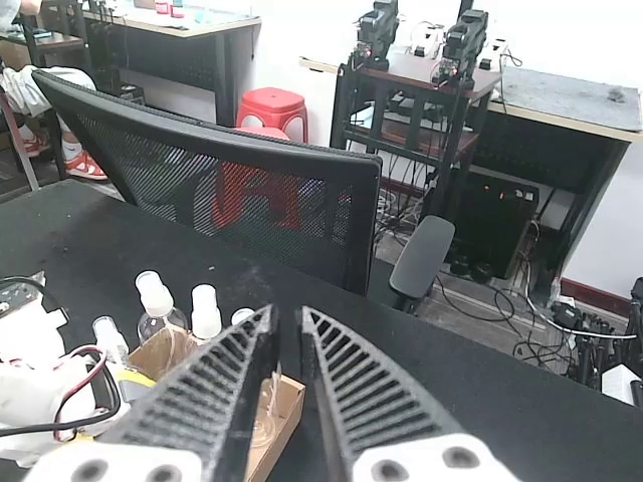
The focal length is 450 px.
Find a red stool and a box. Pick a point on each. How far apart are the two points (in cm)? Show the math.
Red stool: pixel (273, 105), depth ≈ 182.0 cm
Box: pixel (148, 358), depth ≈ 35.8 cm
Difference across the image ≈ 62.1 cm
Depth difference = 182.0 - 35.8 = 146.2 cm
Distance = sqrt(difference across the image^2 + depth difference^2) = sqrt(62.1^2 + 146.2^2) = 158.8 cm
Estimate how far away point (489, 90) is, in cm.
112.9
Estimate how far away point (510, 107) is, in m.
1.162
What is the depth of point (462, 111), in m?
1.036
